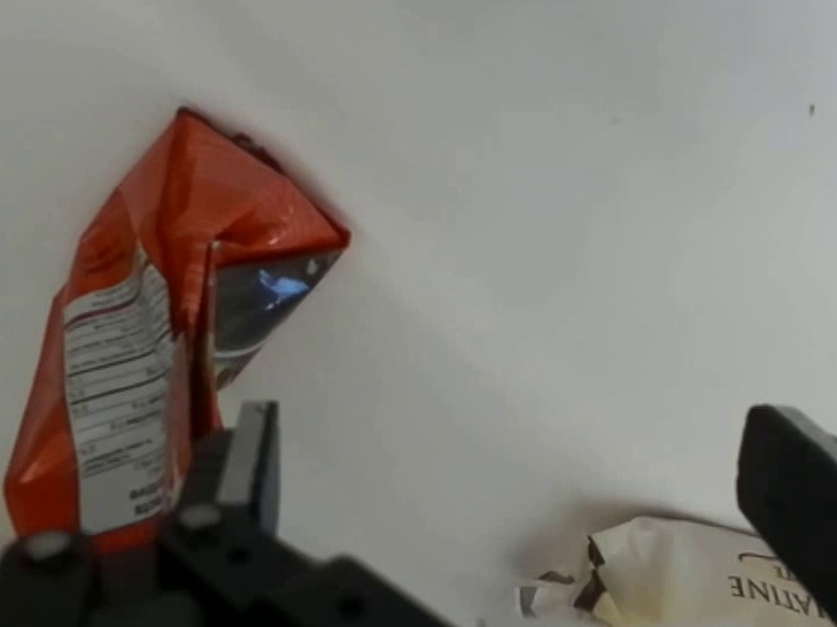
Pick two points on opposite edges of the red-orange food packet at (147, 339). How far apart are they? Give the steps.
Physical span ≈ 13.0 cm
Edges: (18, 533), (268, 159)
Span in pixels = √((268 - 18)² + (533 - 159)²) = 450 px
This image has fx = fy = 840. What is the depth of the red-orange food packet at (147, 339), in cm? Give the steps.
Distance from the camera = focal length × physical span / span in pixels = 840 × 13.0 / 450 = 24.3 cm
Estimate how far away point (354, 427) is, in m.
0.366
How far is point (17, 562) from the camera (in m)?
0.105
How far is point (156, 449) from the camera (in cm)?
23.7
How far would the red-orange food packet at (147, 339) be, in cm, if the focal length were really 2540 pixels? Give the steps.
Distance from the camera = focal length × physical span / span in pixels = 2540 × 13.0 / 450 = 73.4 cm
